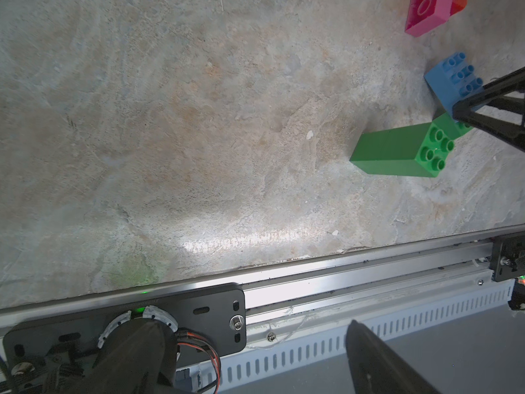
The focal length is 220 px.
Best lateral move for the gripper to line up with the green brick at column 450, row 124: right.
With respect to the blue brick at column 454, row 82, the fingertips show up on the left side of the frame.
